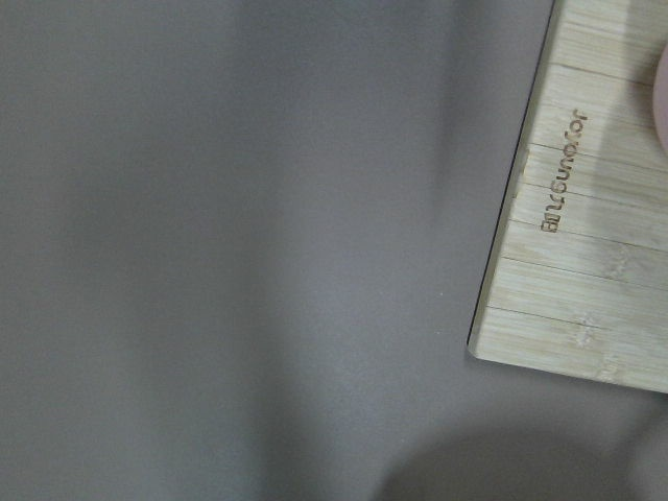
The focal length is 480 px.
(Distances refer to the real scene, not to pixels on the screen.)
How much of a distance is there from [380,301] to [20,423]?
0.25m

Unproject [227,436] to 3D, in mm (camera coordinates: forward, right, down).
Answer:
(321, -72, 125)

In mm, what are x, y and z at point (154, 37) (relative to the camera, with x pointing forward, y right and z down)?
(282, -105, -124)

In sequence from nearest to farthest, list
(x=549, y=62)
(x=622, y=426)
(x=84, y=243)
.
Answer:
(x=549, y=62), (x=84, y=243), (x=622, y=426)

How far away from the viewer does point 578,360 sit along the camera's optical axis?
300 millimetres

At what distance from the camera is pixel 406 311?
1.018ft

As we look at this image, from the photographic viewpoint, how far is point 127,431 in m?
0.32

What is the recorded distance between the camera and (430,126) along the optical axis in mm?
293

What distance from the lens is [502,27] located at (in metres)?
0.28

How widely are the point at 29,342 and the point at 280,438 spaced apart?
0.17 metres

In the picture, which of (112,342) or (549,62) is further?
(112,342)

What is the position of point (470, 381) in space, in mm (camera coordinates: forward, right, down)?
(318, 89, 87)

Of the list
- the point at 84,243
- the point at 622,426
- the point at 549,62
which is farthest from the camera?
the point at 622,426

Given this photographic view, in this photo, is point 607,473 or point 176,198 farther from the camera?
point 607,473

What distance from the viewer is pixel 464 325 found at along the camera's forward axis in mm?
312

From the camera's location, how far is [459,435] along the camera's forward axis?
0.32 metres

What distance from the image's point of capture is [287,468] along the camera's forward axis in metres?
0.33

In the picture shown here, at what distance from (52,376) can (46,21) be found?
0.22 metres

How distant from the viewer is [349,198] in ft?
0.98

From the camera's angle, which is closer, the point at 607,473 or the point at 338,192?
the point at 338,192

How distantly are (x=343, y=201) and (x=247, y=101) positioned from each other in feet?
0.27

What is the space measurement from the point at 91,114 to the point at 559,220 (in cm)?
28.6

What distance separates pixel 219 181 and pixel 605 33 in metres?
0.24
